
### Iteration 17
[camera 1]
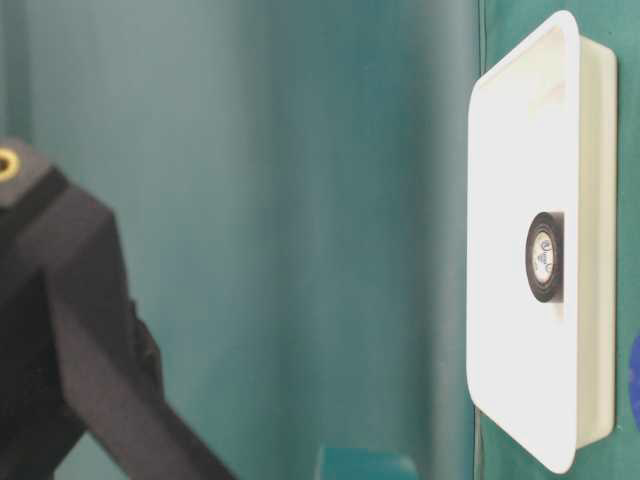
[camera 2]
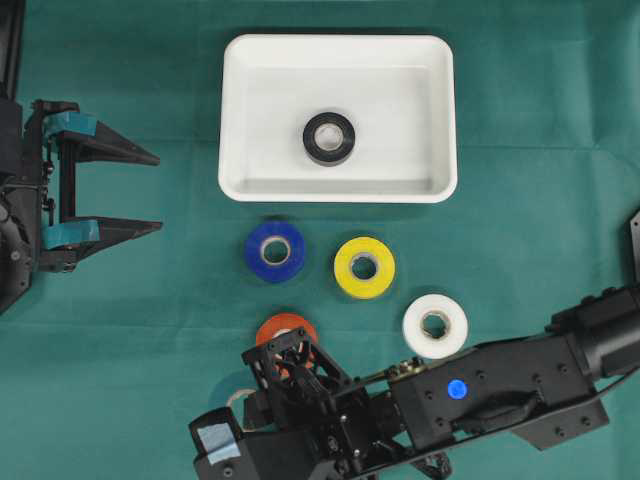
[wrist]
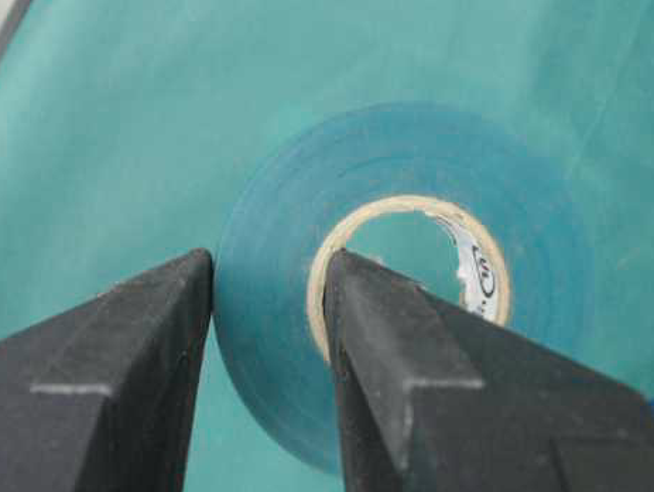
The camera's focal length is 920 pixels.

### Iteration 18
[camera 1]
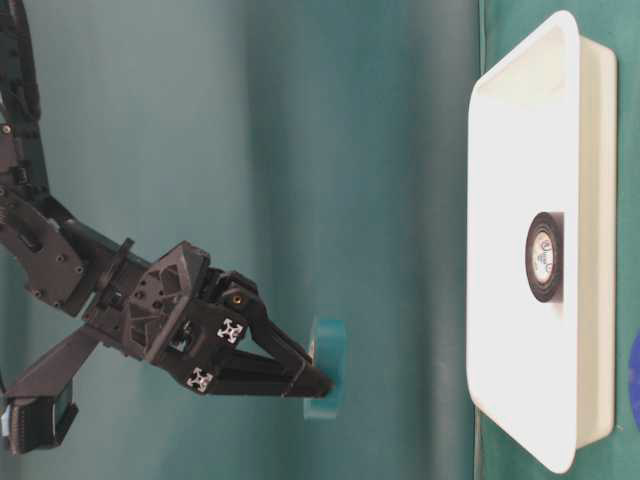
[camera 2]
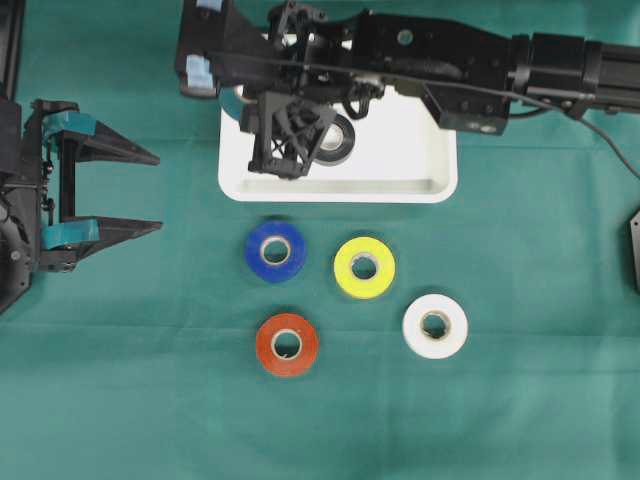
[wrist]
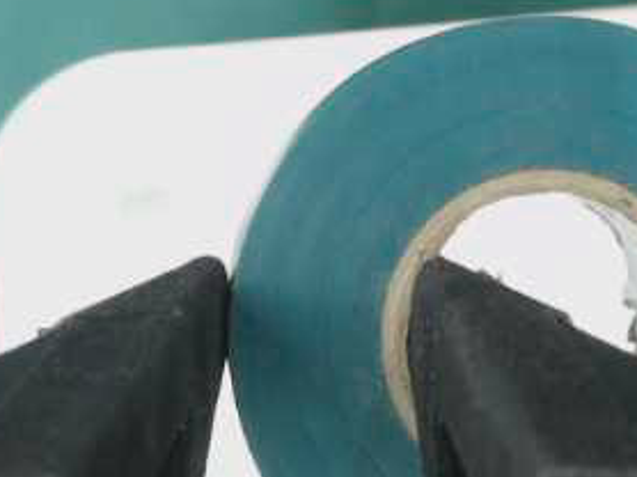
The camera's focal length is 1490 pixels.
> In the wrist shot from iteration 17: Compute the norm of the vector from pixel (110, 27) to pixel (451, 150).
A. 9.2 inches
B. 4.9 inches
A
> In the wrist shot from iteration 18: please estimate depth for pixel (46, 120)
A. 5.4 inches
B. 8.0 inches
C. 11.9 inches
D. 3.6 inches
C
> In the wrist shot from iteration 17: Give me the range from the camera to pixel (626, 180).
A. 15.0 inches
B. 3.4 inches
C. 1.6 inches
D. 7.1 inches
A
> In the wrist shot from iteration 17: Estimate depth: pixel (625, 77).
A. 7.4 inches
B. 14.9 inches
B
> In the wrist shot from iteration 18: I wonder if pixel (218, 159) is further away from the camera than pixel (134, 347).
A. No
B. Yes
B
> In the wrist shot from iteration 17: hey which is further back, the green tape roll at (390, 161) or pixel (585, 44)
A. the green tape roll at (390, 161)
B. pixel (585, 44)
B
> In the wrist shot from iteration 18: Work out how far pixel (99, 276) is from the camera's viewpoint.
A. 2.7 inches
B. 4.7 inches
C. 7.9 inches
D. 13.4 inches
D
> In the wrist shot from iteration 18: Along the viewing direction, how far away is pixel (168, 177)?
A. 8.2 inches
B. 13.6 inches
B
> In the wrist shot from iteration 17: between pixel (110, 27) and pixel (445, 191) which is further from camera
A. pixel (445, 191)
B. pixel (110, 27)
B
